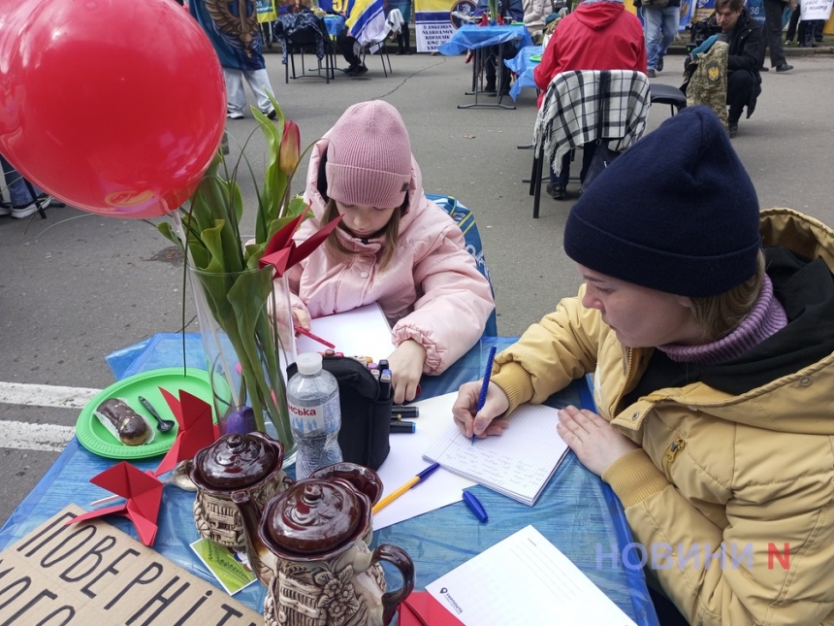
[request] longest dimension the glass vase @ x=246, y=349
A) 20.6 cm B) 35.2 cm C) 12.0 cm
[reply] A
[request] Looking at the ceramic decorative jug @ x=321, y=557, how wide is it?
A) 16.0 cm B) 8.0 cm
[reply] A
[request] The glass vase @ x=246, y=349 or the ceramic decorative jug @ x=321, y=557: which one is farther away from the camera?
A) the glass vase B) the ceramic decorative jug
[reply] A
